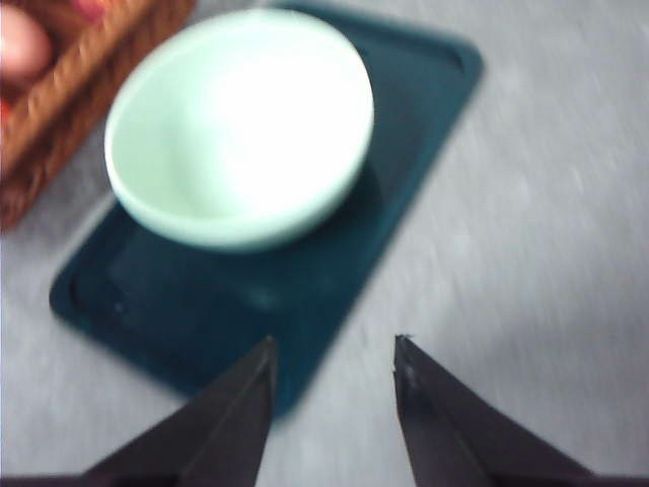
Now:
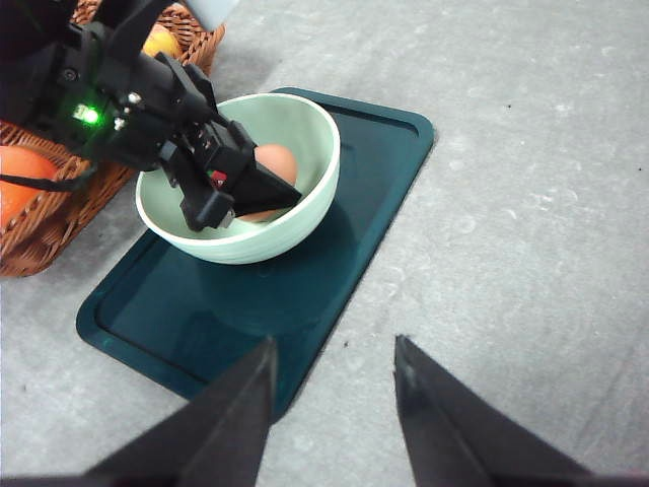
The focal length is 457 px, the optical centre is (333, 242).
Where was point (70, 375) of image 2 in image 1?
[47, 360]
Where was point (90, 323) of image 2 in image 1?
[66, 301]
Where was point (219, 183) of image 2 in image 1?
moved
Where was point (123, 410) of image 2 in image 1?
[108, 406]
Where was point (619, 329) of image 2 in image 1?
out of view
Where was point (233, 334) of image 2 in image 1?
[232, 321]
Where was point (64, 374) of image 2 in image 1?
[41, 360]
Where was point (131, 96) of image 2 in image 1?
moved
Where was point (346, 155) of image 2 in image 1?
hidden
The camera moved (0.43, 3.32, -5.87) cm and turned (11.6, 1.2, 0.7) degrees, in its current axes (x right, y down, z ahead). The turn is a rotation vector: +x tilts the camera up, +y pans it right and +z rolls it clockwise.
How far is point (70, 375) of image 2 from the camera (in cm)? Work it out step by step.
Match in image 1: (47, 360)
Lens distortion: small
Corrected for the turn = (47, 360) rotated by (-11.6, -1.2, -0.7) degrees = (12, 472)
Shift in y = 472 - 375 = 97 px
Pixels from centre = 472 - 242 = 230 px
Depth = (focal length × move down - pixels from centre × move ahead) / shift = (457 × 3.32 - 230 × (-5.87)) / 97 = (1517.24 - (-1350.1)) / 97 = 2867.34 / 97 = 29.6 cm
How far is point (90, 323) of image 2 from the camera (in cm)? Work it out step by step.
Match in image 1: (66, 301)
Lens distortion: small
Corrected for the turn = (66, 301) rotated by (-11.6, -1.2, -0.7) degrees = (41, 404)
Shift in y = 404 - 323 = 81 px
Pixels from centre = 404 - 242 = 162 px
Depth = (focal length × move down - pixels from centre × move ahead) / shift = (457 × 3.32 - 162 × (-5.87)) / 81 = (1517.24 - (-950.94)) / 81 = 2468.18 / 81 = 30.5 cm
